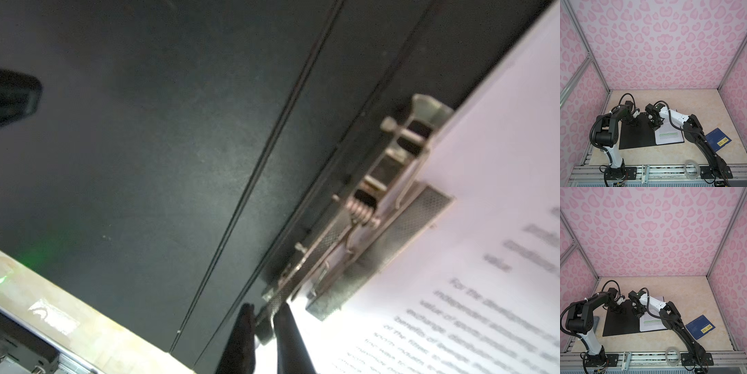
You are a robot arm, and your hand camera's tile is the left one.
1. Along the hand's own axes, what displacement gets it to the files seen at 507,227?
1: right 2.8 in / up 1.9 in / back 0.4 in
2: left 2.8 in / up 1.9 in / back 0.4 in
3: right 2.8 in / down 1.9 in / back 0.4 in
4: left 2.8 in / down 1.9 in / back 0.4 in
1
2. left or right of the jaws: the metal clip seen at 381,208
1: left
2: right
2
